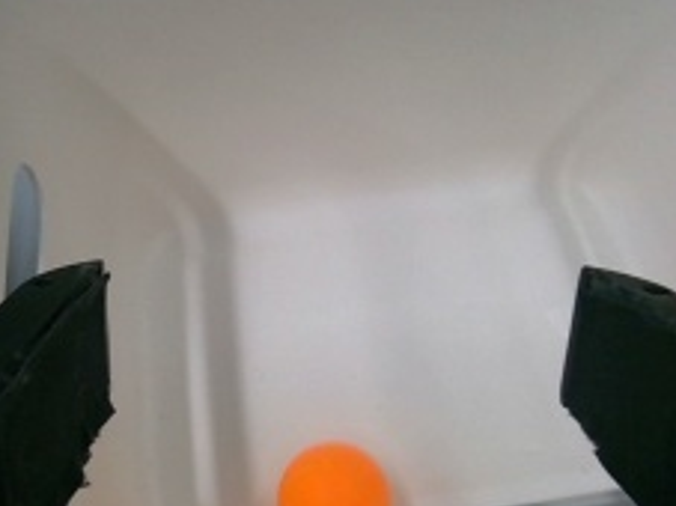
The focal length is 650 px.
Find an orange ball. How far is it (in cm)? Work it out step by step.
Pixel: (332, 486)
Edges: (279, 494), (385, 480)
Apparent size = sqrt((385 - 279)**2 + (494 - 480)**2) = 107 px
Real size ~ 3.8 cm
Depth = focal length * real size / apparent size = 650 * 3.8 / 107 = 23.1 cm
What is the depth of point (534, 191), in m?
0.32
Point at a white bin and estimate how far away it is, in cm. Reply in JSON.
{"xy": [355, 111], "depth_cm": 27.6}
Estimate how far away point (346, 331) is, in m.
0.29
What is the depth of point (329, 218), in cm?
31.6
